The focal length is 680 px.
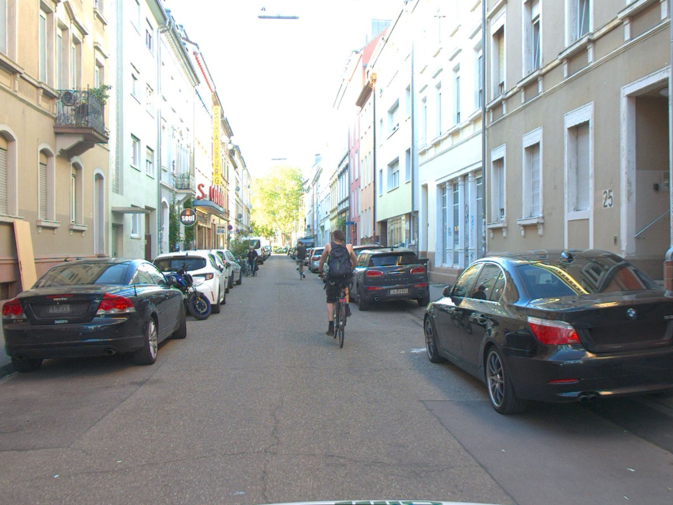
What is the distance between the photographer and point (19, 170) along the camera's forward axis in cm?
1553

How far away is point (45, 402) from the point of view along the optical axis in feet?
23.3

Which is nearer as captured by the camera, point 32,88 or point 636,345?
point 636,345

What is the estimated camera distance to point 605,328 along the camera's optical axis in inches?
223

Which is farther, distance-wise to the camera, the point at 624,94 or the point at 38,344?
the point at 624,94

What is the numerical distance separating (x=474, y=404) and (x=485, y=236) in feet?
43.8

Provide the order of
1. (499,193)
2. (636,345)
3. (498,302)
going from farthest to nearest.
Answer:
(499,193) → (498,302) → (636,345)

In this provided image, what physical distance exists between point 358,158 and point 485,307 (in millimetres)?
45090

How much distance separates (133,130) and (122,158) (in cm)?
208

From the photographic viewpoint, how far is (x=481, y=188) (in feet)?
71.0

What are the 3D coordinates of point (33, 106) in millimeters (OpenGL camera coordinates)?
(-7246, 3329, -16401)

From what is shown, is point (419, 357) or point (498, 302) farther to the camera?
point (419, 357)

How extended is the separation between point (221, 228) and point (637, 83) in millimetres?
55921

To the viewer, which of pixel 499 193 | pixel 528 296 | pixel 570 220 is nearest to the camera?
pixel 528 296

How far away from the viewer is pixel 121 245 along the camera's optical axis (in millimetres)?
26187

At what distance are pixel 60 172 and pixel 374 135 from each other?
2584 cm

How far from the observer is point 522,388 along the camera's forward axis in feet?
20.1

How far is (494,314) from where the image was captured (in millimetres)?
6726

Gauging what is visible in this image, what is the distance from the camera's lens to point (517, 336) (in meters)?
5.99

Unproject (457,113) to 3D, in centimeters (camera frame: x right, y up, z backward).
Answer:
(424, 463, -2361)

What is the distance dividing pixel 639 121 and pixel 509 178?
20.8 feet

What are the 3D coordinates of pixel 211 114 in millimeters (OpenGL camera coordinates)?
(-10545, 11118, -57693)

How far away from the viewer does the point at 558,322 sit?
577 centimetres
